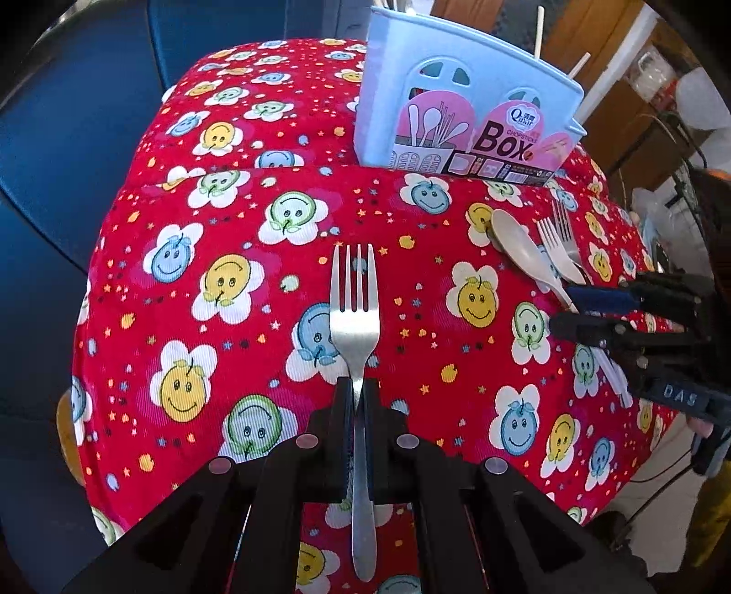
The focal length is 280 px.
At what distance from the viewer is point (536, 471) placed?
0.118 meters

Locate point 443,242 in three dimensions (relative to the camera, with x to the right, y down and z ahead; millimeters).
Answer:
(49, -41, 156)

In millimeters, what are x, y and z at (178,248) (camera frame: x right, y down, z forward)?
(-102, -36, 133)

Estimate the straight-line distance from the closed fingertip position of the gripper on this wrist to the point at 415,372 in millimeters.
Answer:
28

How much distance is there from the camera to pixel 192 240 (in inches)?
5.36

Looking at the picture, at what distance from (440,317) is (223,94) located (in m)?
0.273

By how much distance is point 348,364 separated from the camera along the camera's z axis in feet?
0.417

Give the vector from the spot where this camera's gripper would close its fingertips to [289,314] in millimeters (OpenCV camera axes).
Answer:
(-33, -34, 1)

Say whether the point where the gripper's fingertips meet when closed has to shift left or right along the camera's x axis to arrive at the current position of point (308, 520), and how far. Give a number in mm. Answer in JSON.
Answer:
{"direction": "left", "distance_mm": 23}

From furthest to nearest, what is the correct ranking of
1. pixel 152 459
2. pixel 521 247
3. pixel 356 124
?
pixel 356 124
pixel 521 247
pixel 152 459

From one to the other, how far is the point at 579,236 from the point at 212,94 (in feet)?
1.197

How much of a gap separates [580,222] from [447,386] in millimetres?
213

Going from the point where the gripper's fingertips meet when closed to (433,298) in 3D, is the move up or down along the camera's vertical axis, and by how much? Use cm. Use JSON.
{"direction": "up", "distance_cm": 4.3}

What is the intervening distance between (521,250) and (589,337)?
2.73 inches

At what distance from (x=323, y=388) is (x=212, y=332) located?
0.196ft

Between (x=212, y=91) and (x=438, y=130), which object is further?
(x=212, y=91)

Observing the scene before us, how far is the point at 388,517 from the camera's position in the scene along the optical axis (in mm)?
107

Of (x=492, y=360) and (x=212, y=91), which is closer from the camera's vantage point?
(x=492, y=360)

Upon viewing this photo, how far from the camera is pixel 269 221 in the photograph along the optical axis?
0.481ft

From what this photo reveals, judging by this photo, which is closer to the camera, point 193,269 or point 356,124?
point 193,269

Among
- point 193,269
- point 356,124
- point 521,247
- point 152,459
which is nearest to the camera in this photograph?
point 152,459

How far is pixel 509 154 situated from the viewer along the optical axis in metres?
0.166

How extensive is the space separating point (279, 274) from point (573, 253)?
0.217 m

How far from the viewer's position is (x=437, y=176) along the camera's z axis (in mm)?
179

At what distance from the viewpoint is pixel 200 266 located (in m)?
0.133

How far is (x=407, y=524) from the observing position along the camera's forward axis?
0.107m

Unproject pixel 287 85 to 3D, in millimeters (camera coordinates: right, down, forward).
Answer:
(-70, -221, 201)
